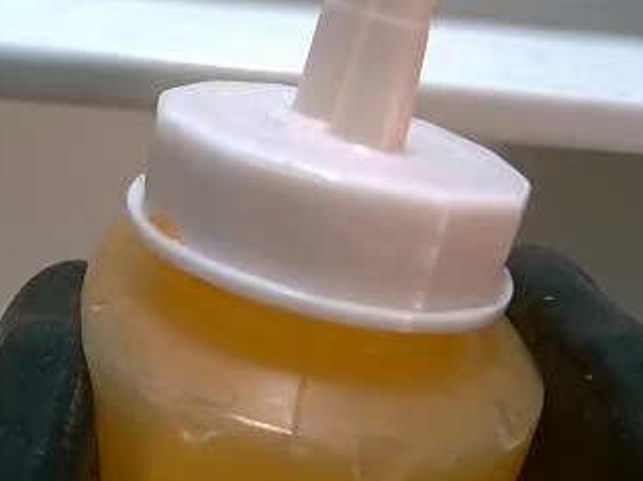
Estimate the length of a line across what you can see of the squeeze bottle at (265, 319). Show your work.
True size ≈ 3.5 cm
Endpoints: (85, 324), (503, 313)
Apparent size = sqrt((503 - 85)^2 + (324 - 313)^2) = 418 px
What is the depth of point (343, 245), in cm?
6.0
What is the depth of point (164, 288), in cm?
6.7
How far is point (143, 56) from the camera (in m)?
0.127
